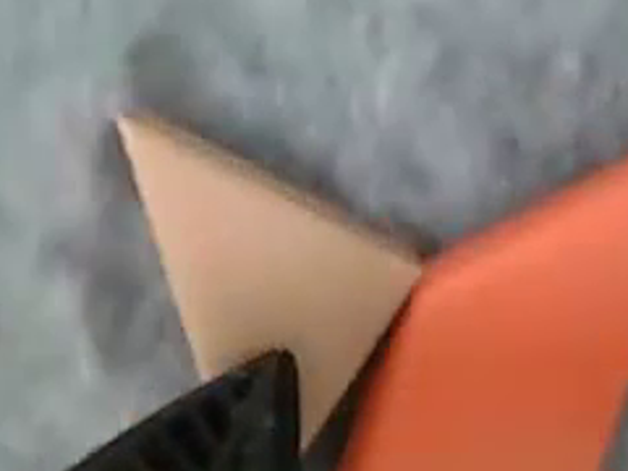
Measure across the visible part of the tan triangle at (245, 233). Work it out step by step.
Physical size ≈ 1.8 cm
Edge pixels: (183, 330), (280, 180)
Apparent size = √((280 - 183)² + (330 - 180)²) = 179 px
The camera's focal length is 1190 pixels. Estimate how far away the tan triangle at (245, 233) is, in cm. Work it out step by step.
Depth = focal length × physical size / apparent size = 1190 × 1.8 / 179 = 12.0 cm
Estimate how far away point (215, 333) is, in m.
0.12
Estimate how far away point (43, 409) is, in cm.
12.6
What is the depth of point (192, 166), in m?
0.12
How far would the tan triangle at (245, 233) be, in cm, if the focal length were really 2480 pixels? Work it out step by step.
Depth = focal length × physical size / apparent size = 2480 × 1.8 / 179 = 24.9 cm
